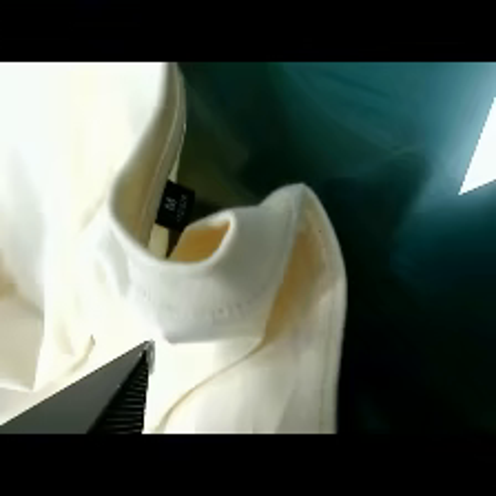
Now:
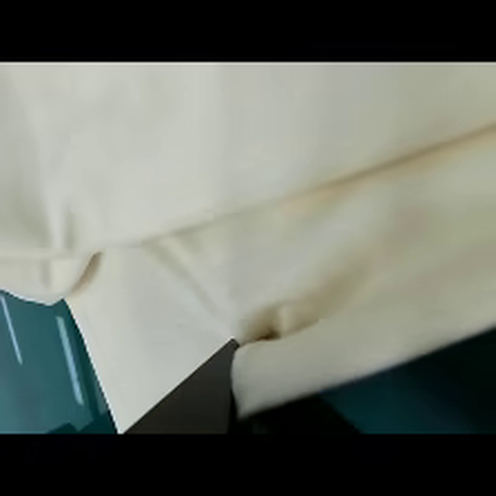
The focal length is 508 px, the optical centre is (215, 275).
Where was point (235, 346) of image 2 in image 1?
on the gripper
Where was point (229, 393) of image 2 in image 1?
on the gripper
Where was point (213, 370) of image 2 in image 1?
on the gripper
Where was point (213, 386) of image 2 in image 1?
on the gripper
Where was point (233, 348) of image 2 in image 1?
on the gripper
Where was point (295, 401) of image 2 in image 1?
on the gripper
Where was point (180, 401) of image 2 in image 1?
on the gripper
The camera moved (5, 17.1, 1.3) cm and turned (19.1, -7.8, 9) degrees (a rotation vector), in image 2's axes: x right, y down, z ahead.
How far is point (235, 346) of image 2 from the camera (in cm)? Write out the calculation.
Match in image 1: it moves with the camera, so can't triangulate
Estimated depth ≈ 16.0 cm
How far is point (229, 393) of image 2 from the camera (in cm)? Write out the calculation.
Match in image 1: it moves with the camera, so can't triangulate
Estimated depth ≈ 12.7 cm
